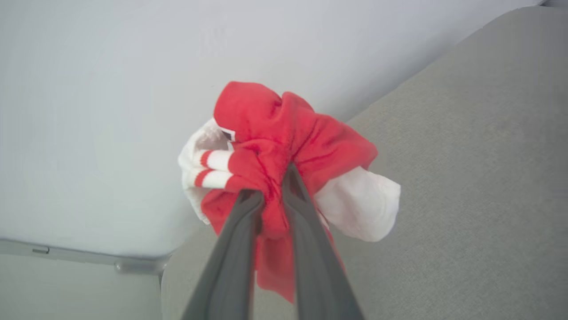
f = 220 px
What's the camera depth reading for pixel <400, 173>? In m, please. Just the number.
=> 0.382
From where this photo was taken, how far away is pixel <523, 192>? In m, please. Just the number.
=> 0.308
Give the depth of pixel <463, 257> relative to the camera. In m, please. Just the number.
=> 0.293
How far is pixel <123, 17> to pixel <144, 182>? In m, please. Just the number.
=> 0.366
Please determine how far apart pixel <523, 192> and pixel <424, 192> are. In m, please. Just the number.
=> 0.139
